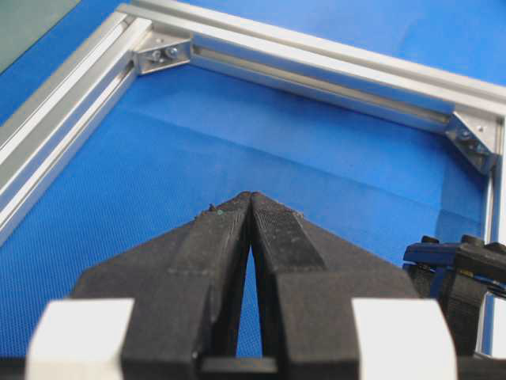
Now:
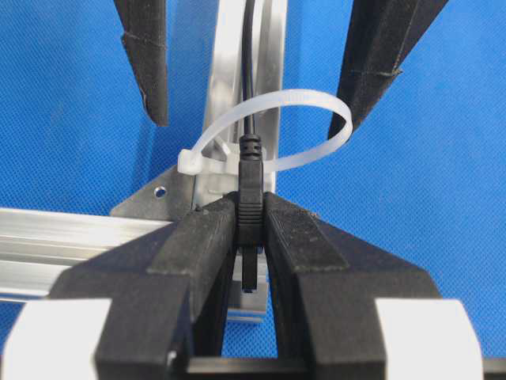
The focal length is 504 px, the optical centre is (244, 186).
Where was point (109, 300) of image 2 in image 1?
on the gripper
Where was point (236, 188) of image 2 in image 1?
out of view
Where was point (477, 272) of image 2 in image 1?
out of view
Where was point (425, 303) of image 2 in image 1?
on the gripper
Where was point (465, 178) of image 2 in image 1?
out of view
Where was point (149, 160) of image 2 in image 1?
out of view
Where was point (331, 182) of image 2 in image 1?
out of view
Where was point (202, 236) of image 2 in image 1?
on the gripper
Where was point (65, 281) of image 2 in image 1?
on the gripper
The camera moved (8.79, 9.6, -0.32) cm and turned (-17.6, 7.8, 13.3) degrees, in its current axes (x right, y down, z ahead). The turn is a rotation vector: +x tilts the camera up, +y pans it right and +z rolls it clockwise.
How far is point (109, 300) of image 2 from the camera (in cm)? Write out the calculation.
In image 1: it moves with the camera, so can't triangulate
Depth by eye ≈ 6.9 cm
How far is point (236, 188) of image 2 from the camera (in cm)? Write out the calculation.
In image 1: out of view, so can't triangulate
Depth by eye ≈ 18.0 cm
